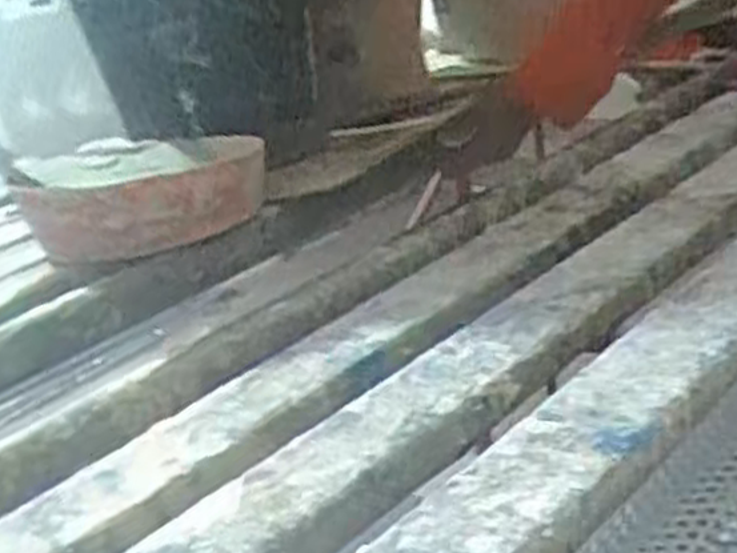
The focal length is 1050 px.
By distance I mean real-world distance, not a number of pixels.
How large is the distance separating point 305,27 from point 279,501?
0.585 m

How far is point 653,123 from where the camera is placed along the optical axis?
113.0 cm

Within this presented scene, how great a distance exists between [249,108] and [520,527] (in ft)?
2.021

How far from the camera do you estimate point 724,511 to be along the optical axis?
0.477 meters

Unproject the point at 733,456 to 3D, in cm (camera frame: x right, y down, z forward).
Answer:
(17.4, 8.6, 51.3)

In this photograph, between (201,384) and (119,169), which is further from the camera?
(119,169)

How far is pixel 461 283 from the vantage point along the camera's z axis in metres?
0.763

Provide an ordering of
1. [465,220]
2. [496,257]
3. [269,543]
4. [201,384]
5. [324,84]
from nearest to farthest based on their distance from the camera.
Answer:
[269,543], [201,384], [496,257], [465,220], [324,84]

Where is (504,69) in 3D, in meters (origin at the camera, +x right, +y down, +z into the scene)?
(0.202, -0.307, 1.577)

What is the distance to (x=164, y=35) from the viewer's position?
94.9 cm

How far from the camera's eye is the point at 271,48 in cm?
98.2

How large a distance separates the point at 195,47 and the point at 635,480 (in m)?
0.603

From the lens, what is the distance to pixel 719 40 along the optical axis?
1851 mm

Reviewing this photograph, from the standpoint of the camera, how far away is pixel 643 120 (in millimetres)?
1122

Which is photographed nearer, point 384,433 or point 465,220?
point 384,433

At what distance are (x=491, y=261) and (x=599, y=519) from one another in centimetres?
32.8

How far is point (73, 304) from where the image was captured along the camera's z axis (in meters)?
0.712

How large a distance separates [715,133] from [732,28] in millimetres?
794

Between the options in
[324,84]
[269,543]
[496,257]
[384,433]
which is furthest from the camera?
[324,84]

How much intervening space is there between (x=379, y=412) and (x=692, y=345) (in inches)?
7.56

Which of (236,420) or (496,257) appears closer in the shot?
(236,420)

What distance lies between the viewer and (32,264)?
0.833m

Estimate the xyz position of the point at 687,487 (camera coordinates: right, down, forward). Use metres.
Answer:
(0.146, 0.097, 0.491)
